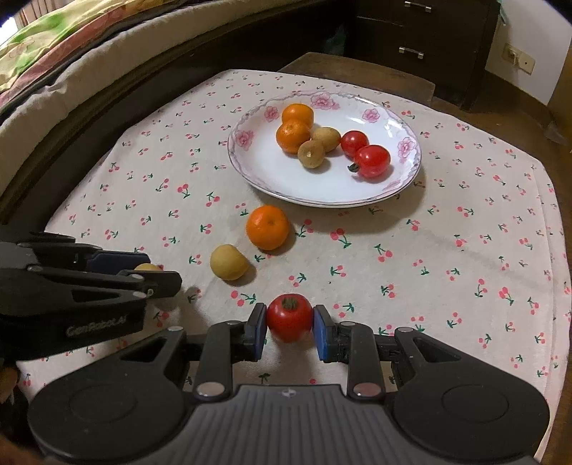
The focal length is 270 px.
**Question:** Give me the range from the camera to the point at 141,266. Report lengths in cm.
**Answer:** It's roughly 17.6 centimeters from the lens.

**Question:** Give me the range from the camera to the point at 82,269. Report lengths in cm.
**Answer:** It's roughly 14.6 centimeters from the lens.

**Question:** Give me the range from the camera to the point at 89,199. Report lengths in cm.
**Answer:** It's roughly 24.9 centimeters from the lens.

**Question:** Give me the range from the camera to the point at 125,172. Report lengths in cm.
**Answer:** It's roughly 27.3 centimeters from the lens.

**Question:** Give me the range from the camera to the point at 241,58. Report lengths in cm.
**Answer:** It's roughly 45.0 centimeters from the lens.

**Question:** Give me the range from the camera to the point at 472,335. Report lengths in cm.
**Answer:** It's roughly 16.3 centimeters from the lens.

